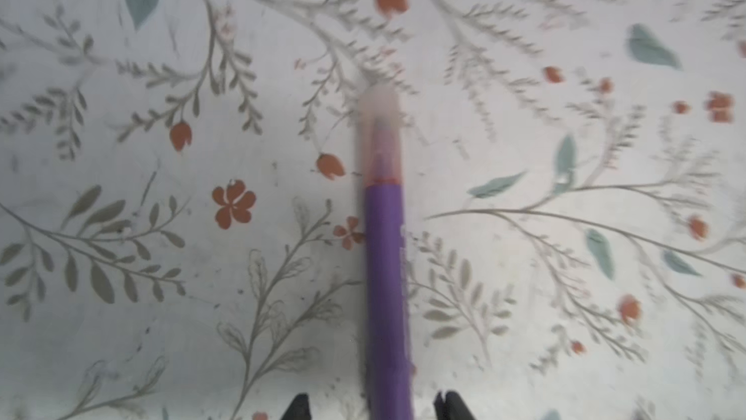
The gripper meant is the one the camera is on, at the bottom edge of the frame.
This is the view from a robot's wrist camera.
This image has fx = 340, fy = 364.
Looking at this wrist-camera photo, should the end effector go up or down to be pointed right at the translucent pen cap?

up

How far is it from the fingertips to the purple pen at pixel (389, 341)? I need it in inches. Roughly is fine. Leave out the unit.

1

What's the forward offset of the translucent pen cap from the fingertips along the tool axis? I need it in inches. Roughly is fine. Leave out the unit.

3

